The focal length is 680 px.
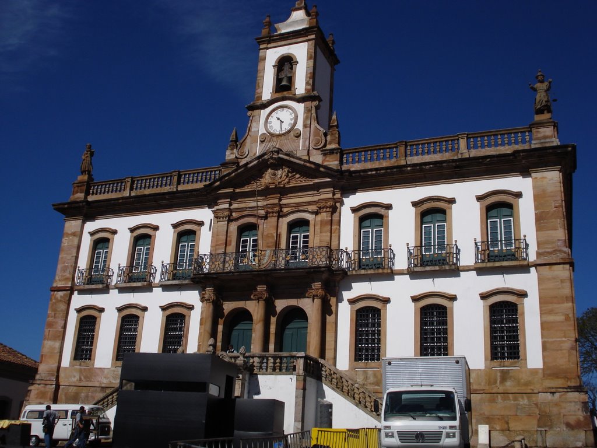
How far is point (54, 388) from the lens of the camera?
2767 centimetres

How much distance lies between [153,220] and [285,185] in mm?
6345

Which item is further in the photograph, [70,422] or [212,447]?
[70,422]

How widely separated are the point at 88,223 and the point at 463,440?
2053 centimetres

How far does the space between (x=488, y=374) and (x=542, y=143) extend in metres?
8.25

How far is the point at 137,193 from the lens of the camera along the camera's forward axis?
3039 cm

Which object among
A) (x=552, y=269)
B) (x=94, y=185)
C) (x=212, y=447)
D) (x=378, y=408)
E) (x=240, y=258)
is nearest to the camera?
(x=212, y=447)

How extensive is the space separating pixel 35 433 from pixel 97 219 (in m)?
11.3

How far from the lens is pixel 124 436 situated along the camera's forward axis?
46.2 ft

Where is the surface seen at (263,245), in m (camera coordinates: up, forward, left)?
(-0.83, 26.62, 1.36)

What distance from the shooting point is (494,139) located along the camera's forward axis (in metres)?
25.0

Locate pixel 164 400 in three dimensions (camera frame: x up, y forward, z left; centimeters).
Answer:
(-366, 1413, 279)

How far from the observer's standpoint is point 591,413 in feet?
71.2

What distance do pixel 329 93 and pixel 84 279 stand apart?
1358cm

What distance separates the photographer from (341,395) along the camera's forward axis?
21.6m

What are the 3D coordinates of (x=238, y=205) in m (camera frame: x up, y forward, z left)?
(0.78, 27.86, 2.47)

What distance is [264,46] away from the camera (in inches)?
1215

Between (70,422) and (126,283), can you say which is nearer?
(70,422)

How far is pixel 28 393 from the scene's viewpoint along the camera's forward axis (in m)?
28.0

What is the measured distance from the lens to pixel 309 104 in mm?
28500

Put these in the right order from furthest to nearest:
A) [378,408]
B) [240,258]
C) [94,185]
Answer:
1. [94,185]
2. [240,258]
3. [378,408]

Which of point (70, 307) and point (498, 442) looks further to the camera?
point (70, 307)

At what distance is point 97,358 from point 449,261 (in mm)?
14786
